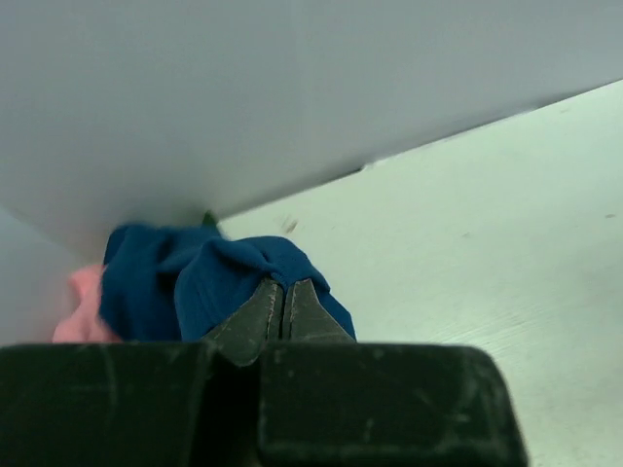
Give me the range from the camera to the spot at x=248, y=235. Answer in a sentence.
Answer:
Measured from the camera, the spot at x=248, y=235 is 608 millimeters away.
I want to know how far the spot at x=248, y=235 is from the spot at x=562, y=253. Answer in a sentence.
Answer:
Taking depth into account, the spot at x=248, y=235 and the spot at x=562, y=253 are 459 millimeters apart.
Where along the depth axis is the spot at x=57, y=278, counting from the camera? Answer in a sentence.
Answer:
From where the picture was taken, the spot at x=57, y=278 is about 501 millimeters away.
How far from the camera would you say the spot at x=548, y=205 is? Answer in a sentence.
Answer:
The camera sees the spot at x=548, y=205 at a depth of 571 millimeters.
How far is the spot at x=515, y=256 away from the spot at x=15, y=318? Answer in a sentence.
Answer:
The distance separating the spot at x=515, y=256 and the spot at x=15, y=318 is roughly 627 millimeters.
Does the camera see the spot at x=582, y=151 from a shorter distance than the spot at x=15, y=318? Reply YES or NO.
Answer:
NO
